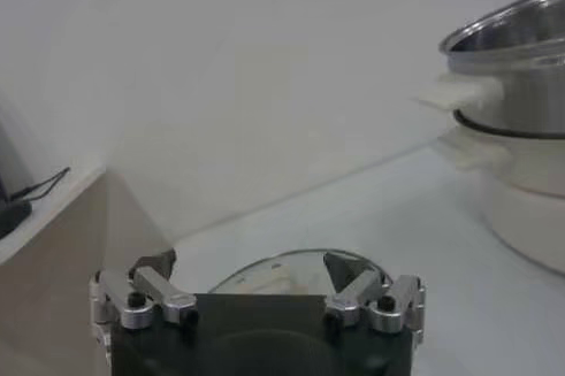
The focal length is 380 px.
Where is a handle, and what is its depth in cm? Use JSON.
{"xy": [456, 91], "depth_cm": 32.1}
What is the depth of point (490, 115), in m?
0.324
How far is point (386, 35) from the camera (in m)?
0.638
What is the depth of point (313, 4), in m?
0.627
